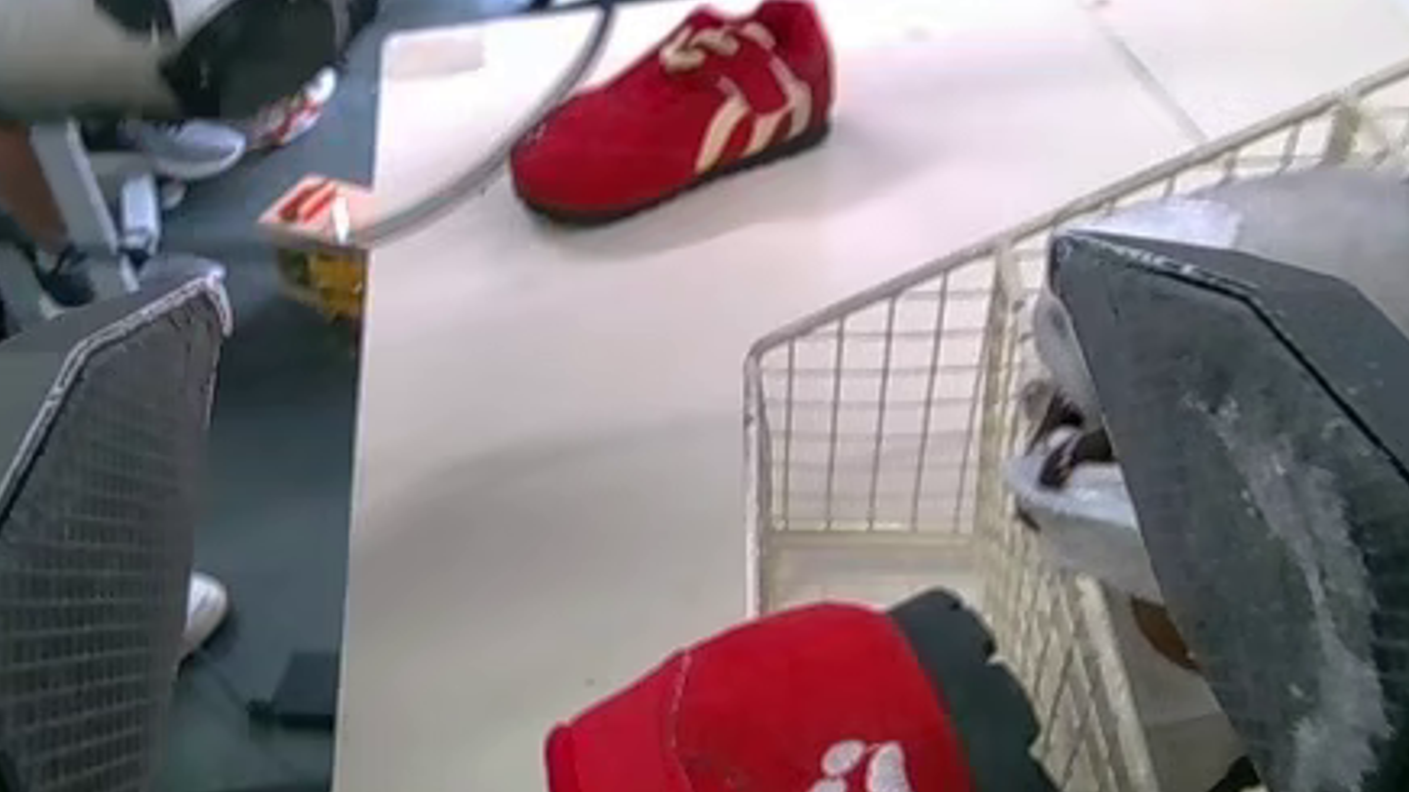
Query: In this image, is the red shoe at (731,95) narrower than 5cm?
A: No
B: Yes
Result: A
Query: Length of the red shoe at (731,95)?
A: 4.2cm
B: 8.0cm
C: 15.2cm
D: 28.9cm
Result: C
